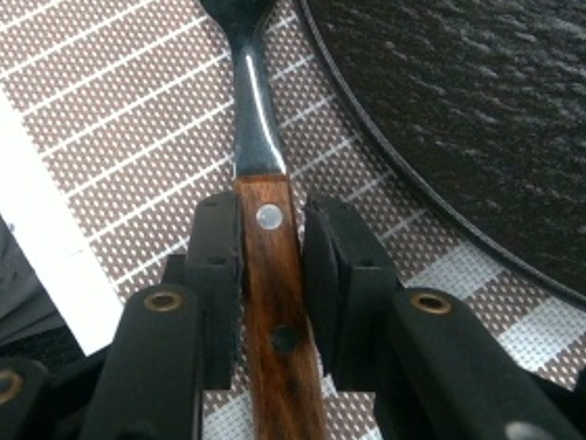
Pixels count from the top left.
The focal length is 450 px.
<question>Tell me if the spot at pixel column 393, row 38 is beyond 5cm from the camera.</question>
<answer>yep</answer>
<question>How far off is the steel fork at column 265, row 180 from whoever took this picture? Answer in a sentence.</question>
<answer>The distance between the lens and the steel fork at column 265, row 180 is 9.7cm.</answer>
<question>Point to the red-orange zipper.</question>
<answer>This photo doesn't show any red-orange zipper.</answer>
